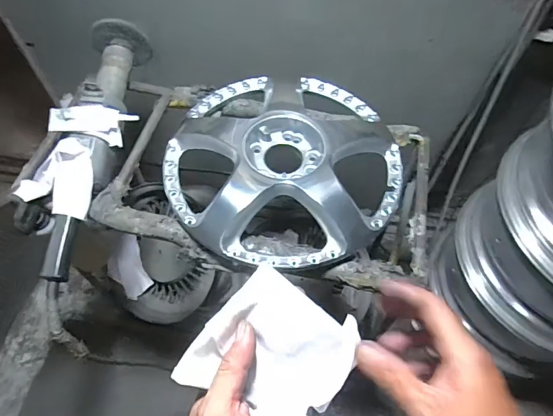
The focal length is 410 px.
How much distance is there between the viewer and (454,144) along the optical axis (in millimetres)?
1118

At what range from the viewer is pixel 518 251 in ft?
2.669

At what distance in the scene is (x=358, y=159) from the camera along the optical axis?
140.7 cm

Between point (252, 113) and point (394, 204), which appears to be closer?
point (394, 204)

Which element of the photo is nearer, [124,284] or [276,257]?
[276,257]

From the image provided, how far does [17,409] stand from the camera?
46.51 inches

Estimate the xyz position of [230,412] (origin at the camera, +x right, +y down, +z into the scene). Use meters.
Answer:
(-0.033, 0.146, 0.294)

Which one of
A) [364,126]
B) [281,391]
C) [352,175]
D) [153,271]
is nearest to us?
[281,391]

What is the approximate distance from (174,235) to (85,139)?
0.238m

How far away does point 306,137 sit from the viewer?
75.8cm

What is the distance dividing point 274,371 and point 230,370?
55 mm

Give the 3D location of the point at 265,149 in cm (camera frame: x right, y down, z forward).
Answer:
(-2.0, -10.9, 76.8)

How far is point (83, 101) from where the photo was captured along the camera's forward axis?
76.1 cm

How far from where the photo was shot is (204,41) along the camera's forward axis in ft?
4.133

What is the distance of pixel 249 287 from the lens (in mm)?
335

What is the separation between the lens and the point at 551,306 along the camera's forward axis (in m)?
0.816

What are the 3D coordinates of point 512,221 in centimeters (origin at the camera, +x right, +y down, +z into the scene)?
(47.3, 2.7, 82.1)

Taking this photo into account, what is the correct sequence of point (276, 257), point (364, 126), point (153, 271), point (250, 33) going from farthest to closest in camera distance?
point (250, 33), point (153, 271), point (364, 126), point (276, 257)

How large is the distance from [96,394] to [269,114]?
92.3 centimetres

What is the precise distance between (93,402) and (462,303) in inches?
40.68

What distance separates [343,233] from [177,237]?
0.277 metres

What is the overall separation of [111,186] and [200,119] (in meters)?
0.215

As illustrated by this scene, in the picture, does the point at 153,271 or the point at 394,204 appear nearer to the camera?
the point at 394,204
